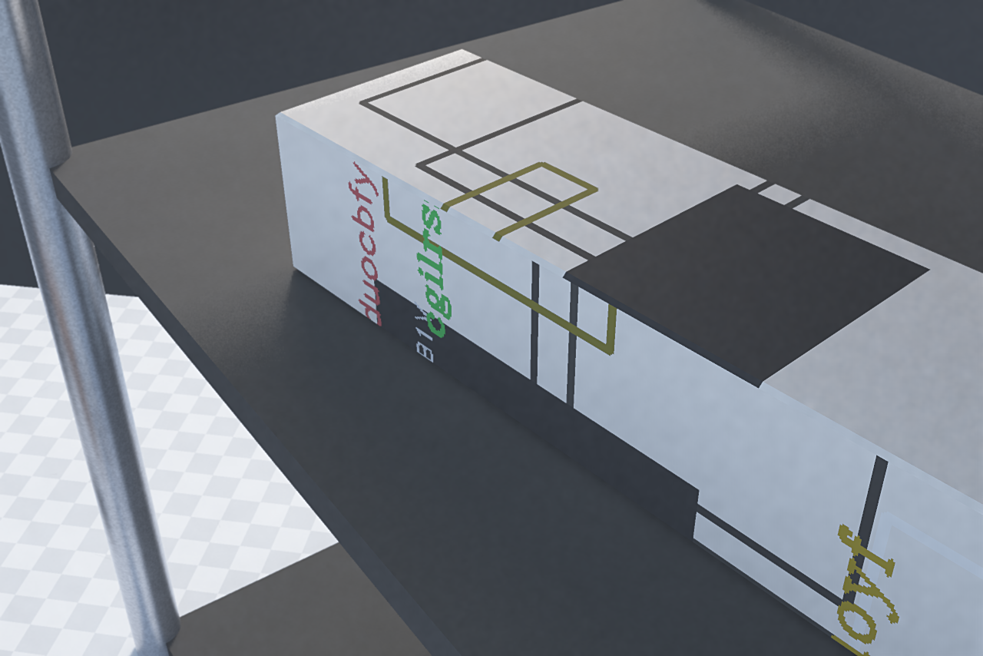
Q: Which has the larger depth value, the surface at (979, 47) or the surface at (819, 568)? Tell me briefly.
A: The surface at (979, 47) is the more distant one.
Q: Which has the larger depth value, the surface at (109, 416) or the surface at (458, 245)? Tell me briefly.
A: The surface at (109, 416) is the more distant one.
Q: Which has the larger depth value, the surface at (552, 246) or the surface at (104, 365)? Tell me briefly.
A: The surface at (104, 365) is the more distant one.
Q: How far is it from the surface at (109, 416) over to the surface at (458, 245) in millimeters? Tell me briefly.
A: About 179 mm, straight-line.
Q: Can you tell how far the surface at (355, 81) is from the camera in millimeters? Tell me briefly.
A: 346 mm, roughly.
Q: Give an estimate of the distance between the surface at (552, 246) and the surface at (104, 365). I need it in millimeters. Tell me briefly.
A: I'd say 188 mm.
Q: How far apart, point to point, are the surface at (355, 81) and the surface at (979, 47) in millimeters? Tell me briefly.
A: Roughly 427 mm in a straight line.
